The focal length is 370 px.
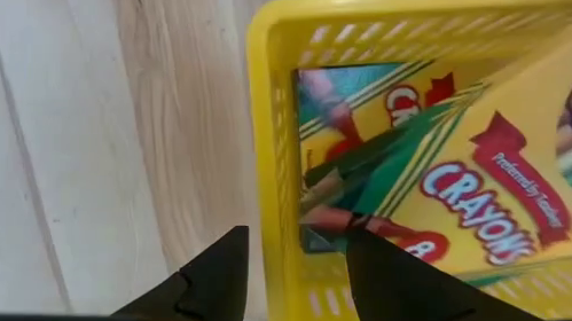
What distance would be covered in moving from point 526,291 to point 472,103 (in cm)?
8.7

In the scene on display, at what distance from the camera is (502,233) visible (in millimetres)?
111

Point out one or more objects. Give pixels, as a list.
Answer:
- yellow bin (276, 141)

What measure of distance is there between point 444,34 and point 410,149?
0.037 metres

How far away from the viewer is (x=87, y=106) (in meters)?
0.142

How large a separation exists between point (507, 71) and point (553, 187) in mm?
36

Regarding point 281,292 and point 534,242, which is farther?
point 534,242

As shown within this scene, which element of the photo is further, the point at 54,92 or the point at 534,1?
the point at 54,92

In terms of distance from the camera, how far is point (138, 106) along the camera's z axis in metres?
0.145

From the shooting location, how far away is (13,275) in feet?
0.494

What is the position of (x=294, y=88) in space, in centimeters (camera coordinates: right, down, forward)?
(0.3, -2.5, 13.5)

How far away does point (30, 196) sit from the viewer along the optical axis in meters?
0.146

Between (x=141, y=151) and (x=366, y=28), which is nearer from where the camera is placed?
(x=366, y=28)

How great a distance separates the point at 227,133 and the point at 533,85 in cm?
10.2

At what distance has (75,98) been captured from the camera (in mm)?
141

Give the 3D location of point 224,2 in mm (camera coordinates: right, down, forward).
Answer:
(-24, -60, 142)

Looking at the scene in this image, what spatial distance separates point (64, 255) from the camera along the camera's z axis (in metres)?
0.152

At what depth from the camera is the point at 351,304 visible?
137mm
